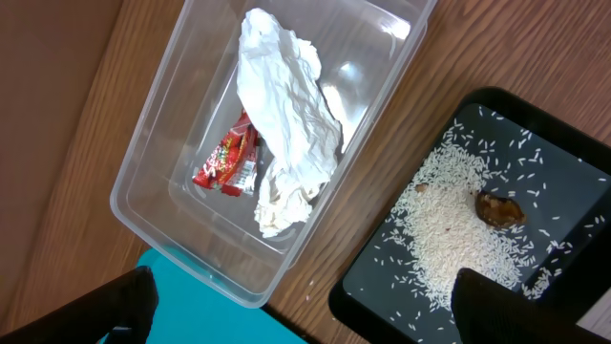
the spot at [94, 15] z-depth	37.7 centimetres
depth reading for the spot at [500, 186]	30.3 centimetres
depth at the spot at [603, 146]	26.7 centimetres
